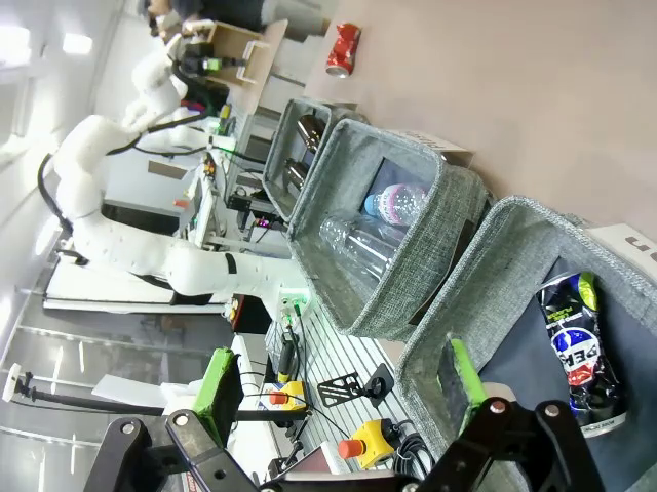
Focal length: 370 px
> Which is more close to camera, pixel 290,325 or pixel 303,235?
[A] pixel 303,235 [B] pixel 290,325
[A]
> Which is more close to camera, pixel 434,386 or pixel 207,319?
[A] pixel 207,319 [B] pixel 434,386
[B]
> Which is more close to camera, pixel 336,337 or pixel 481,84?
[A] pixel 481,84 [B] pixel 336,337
[A]
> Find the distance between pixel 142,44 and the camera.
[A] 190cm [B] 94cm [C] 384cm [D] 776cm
[C]
